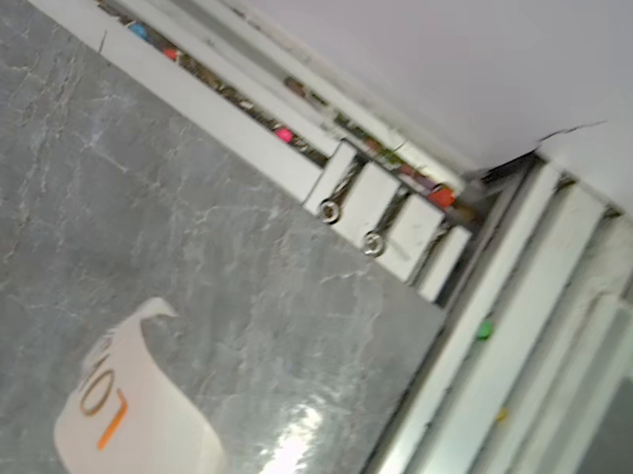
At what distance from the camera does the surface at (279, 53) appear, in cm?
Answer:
Approximately 31.1 cm
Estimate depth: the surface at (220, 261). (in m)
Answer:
Approximately 0.258 m
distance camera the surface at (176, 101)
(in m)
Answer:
Approximately 0.275 m
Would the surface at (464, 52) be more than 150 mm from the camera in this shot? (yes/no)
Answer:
Yes
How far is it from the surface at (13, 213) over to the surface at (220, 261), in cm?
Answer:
Approximately 10.2 cm
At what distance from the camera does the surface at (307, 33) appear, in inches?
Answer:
Approximately 11.8 in
